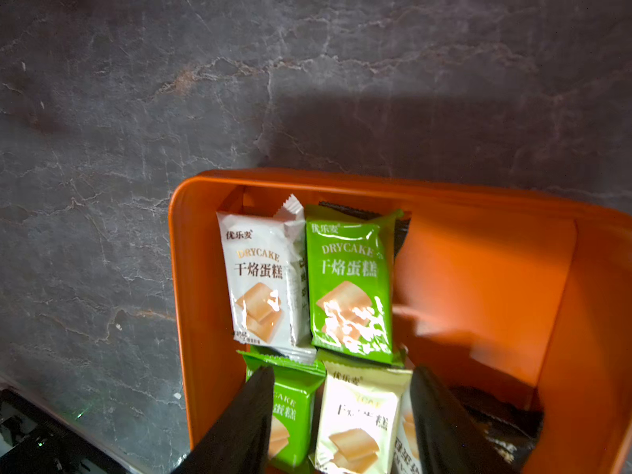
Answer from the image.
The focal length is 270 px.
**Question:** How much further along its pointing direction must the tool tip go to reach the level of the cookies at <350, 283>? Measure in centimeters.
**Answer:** 5.0

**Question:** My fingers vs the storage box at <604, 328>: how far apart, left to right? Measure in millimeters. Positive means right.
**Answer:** 100

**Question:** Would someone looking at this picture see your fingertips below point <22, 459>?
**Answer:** no

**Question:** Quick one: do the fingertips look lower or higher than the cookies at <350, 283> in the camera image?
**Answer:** lower

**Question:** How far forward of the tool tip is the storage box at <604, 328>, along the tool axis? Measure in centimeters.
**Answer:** 1.3

